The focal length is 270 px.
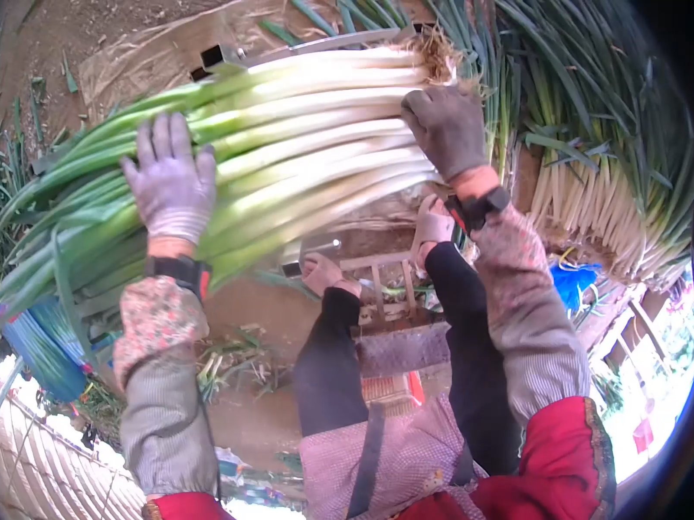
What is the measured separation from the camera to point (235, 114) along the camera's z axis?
26.8 centimetres

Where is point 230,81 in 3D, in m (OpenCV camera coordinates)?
(-0.140, -0.229, 0.259)

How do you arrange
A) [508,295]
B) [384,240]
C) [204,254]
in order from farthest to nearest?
[384,240]
[204,254]
[508,295]

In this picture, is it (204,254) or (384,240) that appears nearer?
(204,254)

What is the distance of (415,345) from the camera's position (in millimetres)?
720

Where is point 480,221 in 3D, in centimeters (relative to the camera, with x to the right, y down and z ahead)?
(15.7, -4.2, 28.0)

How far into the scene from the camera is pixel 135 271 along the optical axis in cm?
28.8

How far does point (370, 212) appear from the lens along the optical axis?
0.76 metres

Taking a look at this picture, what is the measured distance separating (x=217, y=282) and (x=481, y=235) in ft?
1.17

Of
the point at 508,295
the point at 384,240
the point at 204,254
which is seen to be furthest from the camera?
the point at 384,240

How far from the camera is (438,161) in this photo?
28.9cm

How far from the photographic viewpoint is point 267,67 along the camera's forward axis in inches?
10.34

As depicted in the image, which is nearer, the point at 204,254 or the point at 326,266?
the point at 204,254

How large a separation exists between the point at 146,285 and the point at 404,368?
0.75 metres

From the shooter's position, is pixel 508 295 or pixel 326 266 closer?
pixel 508 295

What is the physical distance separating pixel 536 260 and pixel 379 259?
58.2 centimetres

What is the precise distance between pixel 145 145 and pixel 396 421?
2.079ft

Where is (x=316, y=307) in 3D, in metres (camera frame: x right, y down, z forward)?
(-0.109, 0.173, 0.961)

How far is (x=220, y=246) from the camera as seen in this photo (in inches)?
12.90

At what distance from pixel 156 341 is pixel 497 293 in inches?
14.25

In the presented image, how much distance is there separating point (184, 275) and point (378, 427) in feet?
1.43

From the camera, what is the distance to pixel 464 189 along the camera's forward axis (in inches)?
10.96

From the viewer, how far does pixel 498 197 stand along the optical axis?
256 millimetres
